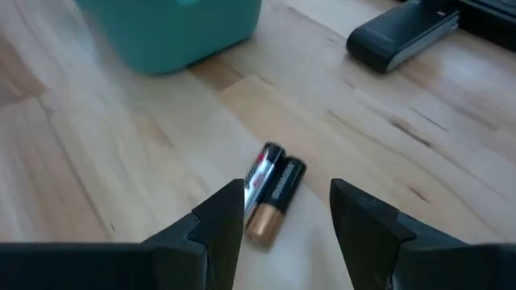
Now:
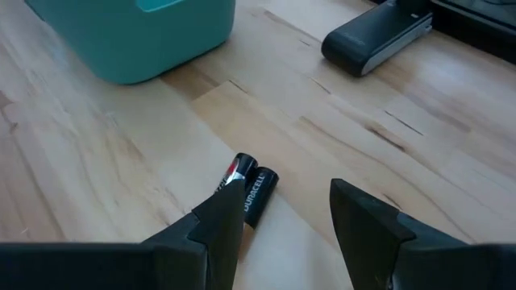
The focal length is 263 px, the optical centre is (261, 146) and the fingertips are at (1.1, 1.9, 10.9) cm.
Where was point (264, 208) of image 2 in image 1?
[292, 196]
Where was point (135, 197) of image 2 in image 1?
[166, 182]
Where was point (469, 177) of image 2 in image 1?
[495, 173]
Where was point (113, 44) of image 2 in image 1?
[146, 35]
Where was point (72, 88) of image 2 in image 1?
[103, 77]
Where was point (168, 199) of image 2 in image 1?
[198, 185]
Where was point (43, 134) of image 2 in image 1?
[78, 120]
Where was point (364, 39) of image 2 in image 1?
[390, 37]
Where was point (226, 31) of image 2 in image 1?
[252, 25]
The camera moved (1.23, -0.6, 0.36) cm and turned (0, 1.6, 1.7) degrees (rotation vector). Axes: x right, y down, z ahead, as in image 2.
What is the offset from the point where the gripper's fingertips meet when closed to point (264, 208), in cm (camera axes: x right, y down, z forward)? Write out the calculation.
Same point in image 1: (292, 196)
Lens distortion: small
With the camera's turn undone = (292, 196) rotated by (0, -1.6, -1.7) degrees = (286, 195)
Disparity in x = 286 - 264 = 22 px
Pixels from centre = 286 - 261 = 25 px
Depth = (focal length × move right - pixels from centre × move ahead) / disparity = (263 × 1.23 - 25 × 0.36) / 22 = (323.49 - 9) / 22 = 314.49 / 22 = 14.3 cm
Right of the camera = (x - centre x) × depth / focal length = (264 - 261) × 14.3 / 263 = 0.2 cm
Down from the camera = (y - centre y) × depth / focal length = (208 - 146) × 14.3 / 263 = 3.4 cm
From the fingertips = (right, down, depth) - fingertips = (0.2, 3.4, 14.3) - (1.1, 1.9, 10.9) = (-0.9, 1.5, 3.4) cm
Between the fingers? no
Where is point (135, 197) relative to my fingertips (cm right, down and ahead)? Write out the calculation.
Same point in image 1: (166, 182)
Lens distortion: small
With the camera's turn undone = (166, 182) rotated by (0, -1.6, -1.7) degrees = (159, 185)
Disparity in x = 159 - 135 = 24 px
Pixels from centre = 159 - 261 = -102 px
Depth = (focal length × move right - pixels from centre × move ahead) / disparity = (263 × 1.23 - (-102) × 0.36) / 24 = (323.49 - (-36.72)) / 24 = 360.21 / 24 = 15.0 cm
Right of the camera = (x - centre x) × depth / focal length = (135 - 261) × 15.0 / 263 = -7.2 cm
Down from the camera = (y - centre y) × depth / focal length = (197 - 146) × 15.0 / 263 = 2.9 cm
From the fingertips = (right, down, depth) - fingertips = (-7.2, 2.9, 15.0) - (1.1, 1.9, 10.9) = (-8.3, 1.0, 4.1) cm
Between the fingers? no
